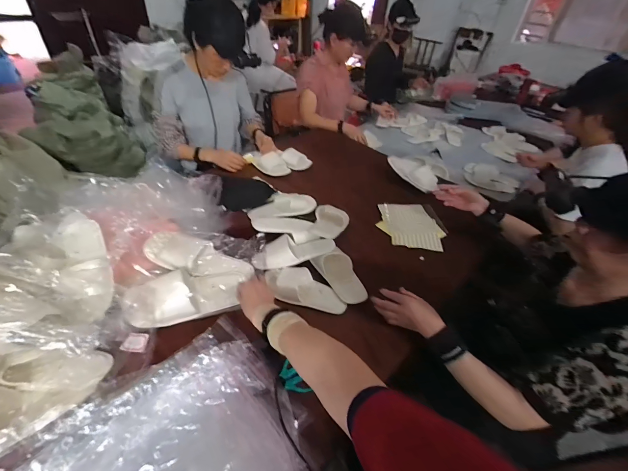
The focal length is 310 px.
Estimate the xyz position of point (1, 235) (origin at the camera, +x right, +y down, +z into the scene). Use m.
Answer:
(-0.736, 0.001, 0.727)

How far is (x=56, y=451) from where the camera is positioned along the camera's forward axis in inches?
18.38

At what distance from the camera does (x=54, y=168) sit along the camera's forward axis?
1.691 meters

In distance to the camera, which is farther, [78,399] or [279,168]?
[279,168]

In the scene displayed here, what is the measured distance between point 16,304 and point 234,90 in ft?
3.516

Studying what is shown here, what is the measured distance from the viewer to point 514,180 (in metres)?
1.562

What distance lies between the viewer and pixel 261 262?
836mm

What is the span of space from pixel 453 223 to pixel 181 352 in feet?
3.095

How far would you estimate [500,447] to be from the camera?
63.3 cm

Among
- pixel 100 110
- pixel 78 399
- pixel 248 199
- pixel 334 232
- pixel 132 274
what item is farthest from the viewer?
pixel 100 110

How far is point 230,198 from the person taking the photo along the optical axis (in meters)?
0.998

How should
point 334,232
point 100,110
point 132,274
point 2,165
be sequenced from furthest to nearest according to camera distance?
point 100,110 → point 2,165 → point 334,232 → point 132,274

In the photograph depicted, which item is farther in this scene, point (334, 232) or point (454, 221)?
point (454, 221)

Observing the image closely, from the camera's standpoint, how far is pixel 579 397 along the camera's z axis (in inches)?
22.38

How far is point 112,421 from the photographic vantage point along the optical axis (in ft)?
1.661

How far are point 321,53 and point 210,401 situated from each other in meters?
1.604

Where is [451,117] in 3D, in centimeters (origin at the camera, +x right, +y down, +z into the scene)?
(105.7, -91.0, 236.6)

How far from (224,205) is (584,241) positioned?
0.905 meters

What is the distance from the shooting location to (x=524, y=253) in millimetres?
931

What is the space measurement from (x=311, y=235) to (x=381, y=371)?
40.9cm

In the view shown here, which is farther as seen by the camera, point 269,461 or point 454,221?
point 454,221

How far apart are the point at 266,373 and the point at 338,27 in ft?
5.291

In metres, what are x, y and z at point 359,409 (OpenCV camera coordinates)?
(0.050, 0.193, 0.341)
